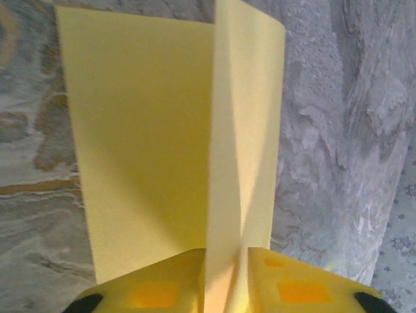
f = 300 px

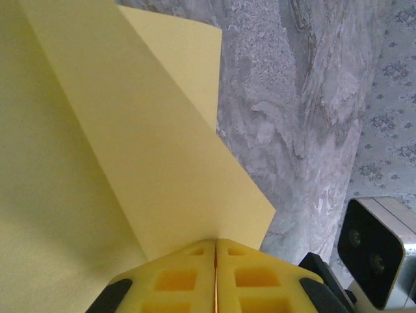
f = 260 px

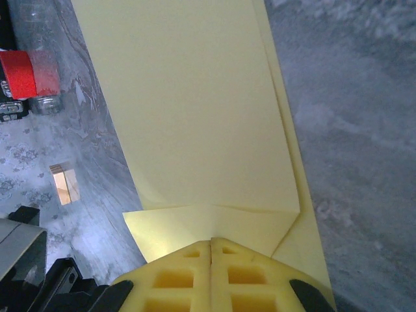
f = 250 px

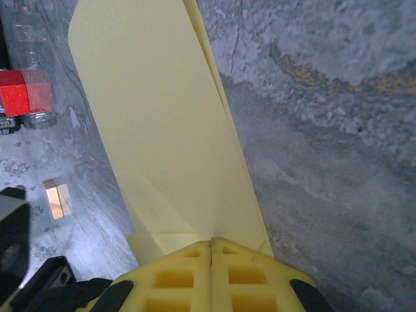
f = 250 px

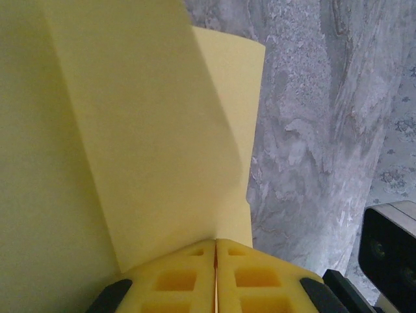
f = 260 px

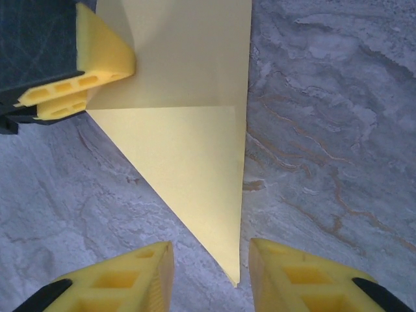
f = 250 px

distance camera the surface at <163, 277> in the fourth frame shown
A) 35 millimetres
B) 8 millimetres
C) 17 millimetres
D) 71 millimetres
D
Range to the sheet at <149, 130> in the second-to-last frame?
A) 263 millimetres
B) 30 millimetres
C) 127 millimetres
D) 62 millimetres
D
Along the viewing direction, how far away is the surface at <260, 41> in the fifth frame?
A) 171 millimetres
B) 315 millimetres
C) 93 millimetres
C
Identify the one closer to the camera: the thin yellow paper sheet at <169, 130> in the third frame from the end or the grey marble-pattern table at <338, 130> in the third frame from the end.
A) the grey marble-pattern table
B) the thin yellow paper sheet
A
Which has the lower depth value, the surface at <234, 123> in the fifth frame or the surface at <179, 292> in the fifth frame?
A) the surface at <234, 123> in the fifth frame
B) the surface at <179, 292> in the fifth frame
B
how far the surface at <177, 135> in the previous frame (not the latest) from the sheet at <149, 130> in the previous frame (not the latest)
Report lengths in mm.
9 millimetres
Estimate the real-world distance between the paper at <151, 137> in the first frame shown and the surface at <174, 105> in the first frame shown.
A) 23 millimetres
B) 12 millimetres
B
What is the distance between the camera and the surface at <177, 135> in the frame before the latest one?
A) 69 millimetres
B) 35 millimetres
A
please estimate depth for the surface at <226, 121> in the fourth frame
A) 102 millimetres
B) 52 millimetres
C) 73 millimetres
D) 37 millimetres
C
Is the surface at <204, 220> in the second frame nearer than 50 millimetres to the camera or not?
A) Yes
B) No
B
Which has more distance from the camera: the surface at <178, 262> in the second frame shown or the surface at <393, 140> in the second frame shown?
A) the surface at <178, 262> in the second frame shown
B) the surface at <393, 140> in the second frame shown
B
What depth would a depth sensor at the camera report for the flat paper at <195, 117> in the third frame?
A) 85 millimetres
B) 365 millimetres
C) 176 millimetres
A
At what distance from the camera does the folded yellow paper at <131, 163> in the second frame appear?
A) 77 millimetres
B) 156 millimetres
A
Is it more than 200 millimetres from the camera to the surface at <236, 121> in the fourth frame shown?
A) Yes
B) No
B
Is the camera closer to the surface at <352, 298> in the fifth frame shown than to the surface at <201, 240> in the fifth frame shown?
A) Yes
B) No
B
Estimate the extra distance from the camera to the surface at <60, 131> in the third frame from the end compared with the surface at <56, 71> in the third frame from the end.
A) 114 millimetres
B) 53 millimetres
B
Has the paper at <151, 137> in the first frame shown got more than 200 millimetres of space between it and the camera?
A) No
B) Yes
A
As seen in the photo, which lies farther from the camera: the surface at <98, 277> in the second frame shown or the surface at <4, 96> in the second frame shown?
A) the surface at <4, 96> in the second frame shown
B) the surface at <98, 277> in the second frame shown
B
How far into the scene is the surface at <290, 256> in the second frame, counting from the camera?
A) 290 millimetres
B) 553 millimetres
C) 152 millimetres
A
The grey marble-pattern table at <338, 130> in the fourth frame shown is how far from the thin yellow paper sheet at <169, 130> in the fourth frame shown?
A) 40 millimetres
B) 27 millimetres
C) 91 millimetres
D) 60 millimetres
D
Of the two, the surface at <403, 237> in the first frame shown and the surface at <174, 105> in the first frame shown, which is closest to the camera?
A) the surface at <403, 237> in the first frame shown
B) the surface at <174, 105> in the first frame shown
B
